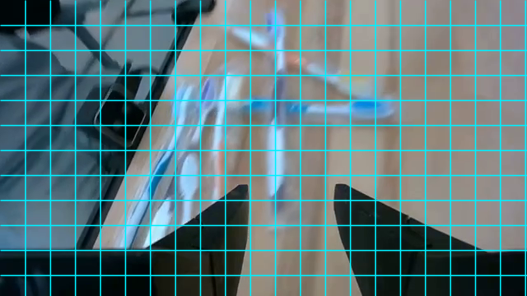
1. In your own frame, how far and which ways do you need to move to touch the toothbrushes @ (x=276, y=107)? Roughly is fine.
Left: 0 in, up: 0 in, forward: 5 in
